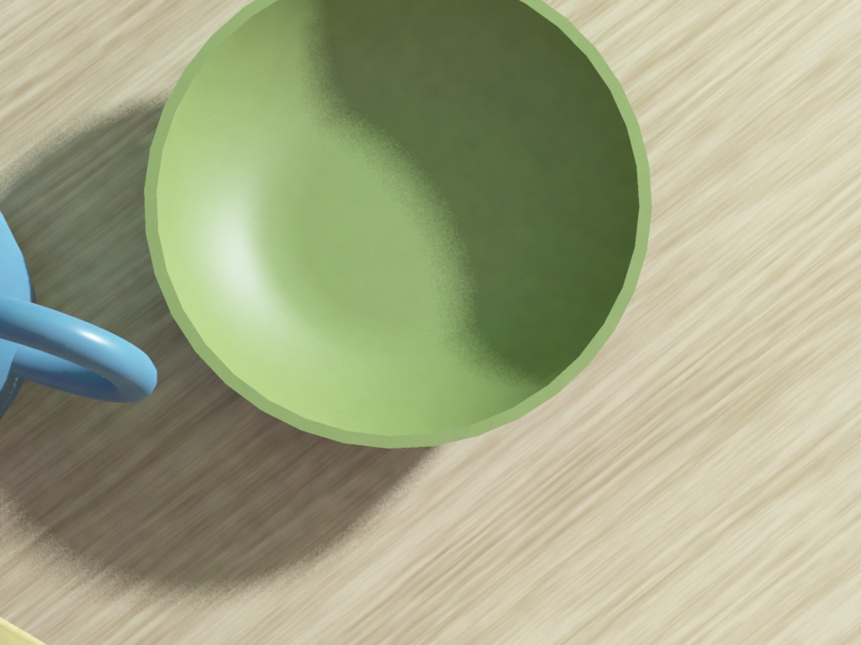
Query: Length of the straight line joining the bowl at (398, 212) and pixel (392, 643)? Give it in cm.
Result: 10.6 centimeters
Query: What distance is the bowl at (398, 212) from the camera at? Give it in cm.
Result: 81.8 centimeters
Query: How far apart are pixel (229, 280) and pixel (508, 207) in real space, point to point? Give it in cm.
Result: 7.1 centimeters
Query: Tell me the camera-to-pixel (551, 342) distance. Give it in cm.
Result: 80.0 centimeters
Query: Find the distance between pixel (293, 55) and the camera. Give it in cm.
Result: 81.6 centimeters
